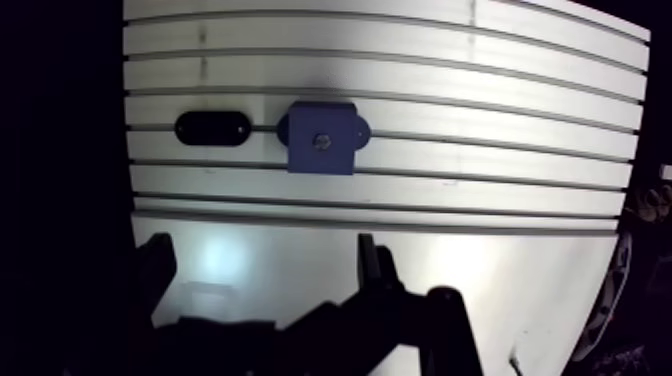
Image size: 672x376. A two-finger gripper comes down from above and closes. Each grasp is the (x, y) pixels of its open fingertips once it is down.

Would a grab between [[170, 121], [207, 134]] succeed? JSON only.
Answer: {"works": false, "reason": "finger_hits_object"}

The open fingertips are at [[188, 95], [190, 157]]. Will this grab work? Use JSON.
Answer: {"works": true}

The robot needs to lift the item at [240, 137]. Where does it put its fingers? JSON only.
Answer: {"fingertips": [[208, 97], [213, 160]]}

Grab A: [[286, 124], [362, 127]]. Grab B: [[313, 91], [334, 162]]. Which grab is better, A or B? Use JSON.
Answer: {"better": "A", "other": "finger_hits_object"}

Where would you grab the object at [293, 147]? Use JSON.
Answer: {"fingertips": [[285, 134], [362, 138]]}

